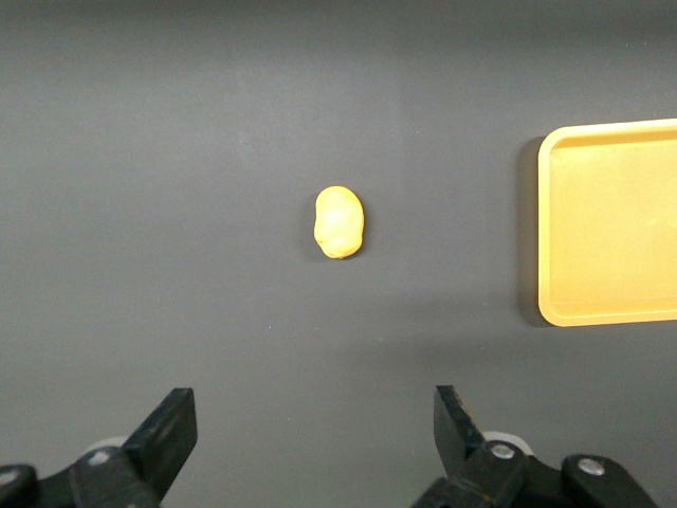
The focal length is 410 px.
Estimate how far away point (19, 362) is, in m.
0.612
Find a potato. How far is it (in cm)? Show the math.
Position in the image: (340, 214)
Edge pixels: (339, 186), (339, 258)
Span in the image = 258 - 186 = 72 px
Actual span ~ 9.4 cm
Distance = focal length * actual span / span in the image = 410 * 9.4 / 72 = 53.5 cm
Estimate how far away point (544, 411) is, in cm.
60.5
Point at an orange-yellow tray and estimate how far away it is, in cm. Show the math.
Position in the image: (607, 177)
Edge pixels: (607, 124), (607, 323)
Span in the image = 323 - 124 = 199 px
Actual span ~ 26.2 cm
Distance = focal length * actual span / span in the image = 410 * 26.2 / 199 = 54.0 cm
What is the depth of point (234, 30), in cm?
53.5
